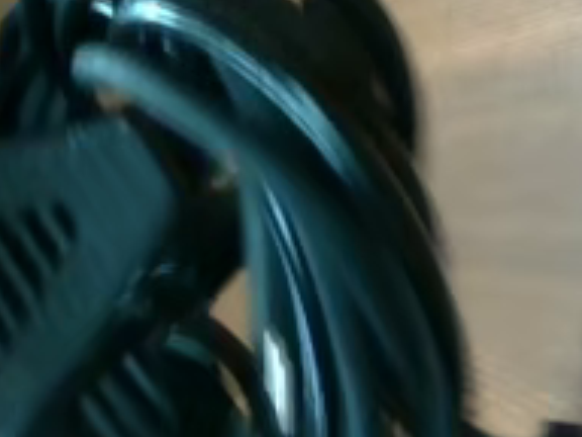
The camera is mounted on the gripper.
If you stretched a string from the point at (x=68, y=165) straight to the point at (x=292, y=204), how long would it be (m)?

About 0.034 metres.

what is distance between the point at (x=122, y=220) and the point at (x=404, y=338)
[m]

It's about 0.040 metres.

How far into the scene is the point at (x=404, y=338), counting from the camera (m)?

Roughly 0.120 metres.

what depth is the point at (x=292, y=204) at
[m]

Depth: 0.119 metres.

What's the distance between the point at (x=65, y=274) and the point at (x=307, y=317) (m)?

They're about 0.035 metres apart.

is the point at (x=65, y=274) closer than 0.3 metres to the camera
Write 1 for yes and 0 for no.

1

